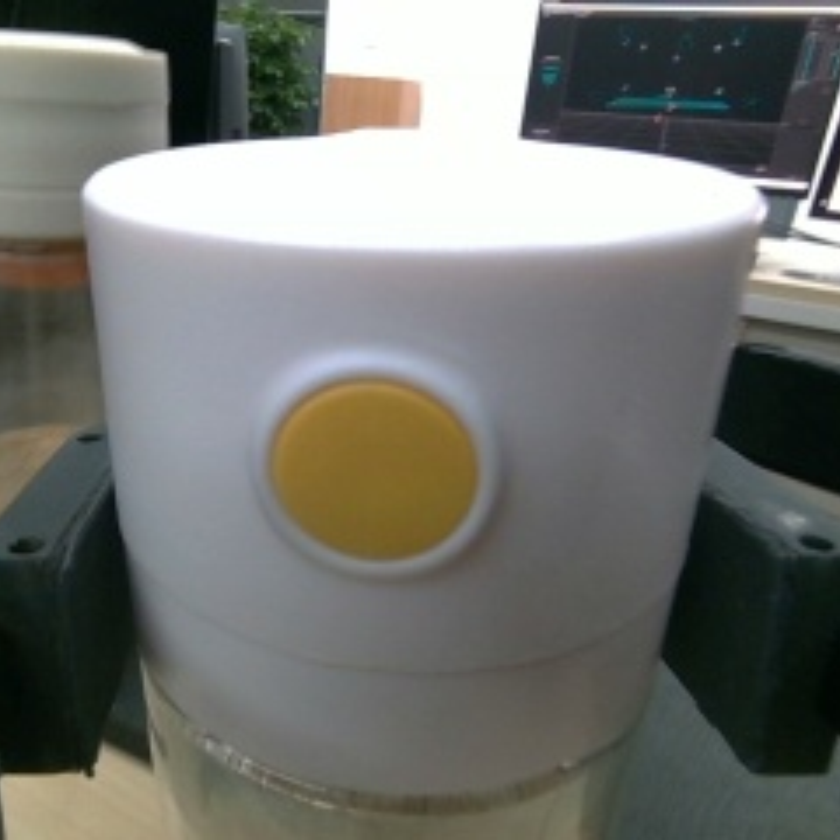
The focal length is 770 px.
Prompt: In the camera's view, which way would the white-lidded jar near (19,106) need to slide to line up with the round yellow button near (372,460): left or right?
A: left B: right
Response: B

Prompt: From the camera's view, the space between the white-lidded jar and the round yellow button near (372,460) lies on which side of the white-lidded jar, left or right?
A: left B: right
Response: B

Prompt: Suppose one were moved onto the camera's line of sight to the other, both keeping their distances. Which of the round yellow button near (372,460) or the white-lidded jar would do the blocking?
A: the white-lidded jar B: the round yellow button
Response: B

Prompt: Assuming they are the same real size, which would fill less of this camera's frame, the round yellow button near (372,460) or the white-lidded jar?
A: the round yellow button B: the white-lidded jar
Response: B

